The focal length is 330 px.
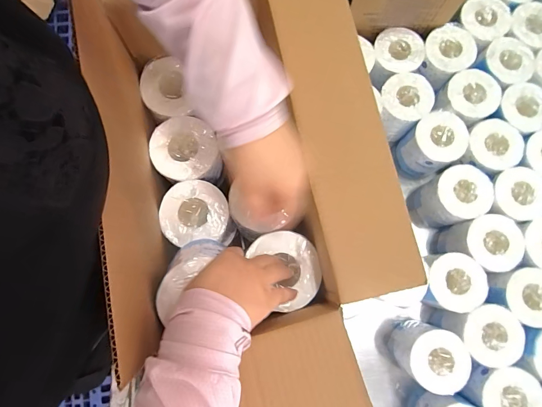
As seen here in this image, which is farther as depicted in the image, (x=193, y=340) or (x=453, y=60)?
(x=453, y=60)

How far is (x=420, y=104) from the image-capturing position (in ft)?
2.054

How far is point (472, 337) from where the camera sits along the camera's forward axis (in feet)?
1.787

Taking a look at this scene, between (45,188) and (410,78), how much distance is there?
2.140 feet

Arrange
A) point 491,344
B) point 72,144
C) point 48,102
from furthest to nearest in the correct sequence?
point 491,344 → point 72,144 → point 48,102

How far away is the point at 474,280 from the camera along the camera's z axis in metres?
0.559

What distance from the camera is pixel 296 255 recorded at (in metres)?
0.400

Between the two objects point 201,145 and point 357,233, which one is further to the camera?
point 201,145

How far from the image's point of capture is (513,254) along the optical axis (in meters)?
0.567

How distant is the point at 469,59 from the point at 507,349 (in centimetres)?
53.2

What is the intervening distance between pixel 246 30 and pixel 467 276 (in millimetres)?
533

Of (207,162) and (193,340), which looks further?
(207,162)

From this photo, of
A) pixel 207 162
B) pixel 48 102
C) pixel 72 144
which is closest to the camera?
pixel 48 102

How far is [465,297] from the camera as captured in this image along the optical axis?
0.554 metres

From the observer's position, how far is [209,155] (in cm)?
47.4

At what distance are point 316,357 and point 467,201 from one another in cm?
43.7

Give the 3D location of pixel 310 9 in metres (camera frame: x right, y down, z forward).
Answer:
(0.051, -0.251, 0.422)

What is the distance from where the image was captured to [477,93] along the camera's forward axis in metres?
0.628

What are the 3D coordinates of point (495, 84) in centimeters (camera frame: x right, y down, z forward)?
(43.5, -23.1, 63.2)

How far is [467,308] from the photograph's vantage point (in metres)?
0.549

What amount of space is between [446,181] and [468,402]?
370 mm

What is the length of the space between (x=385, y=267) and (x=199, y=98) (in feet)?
0.855

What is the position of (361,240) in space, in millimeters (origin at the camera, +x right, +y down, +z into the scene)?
(104, 43, 373)
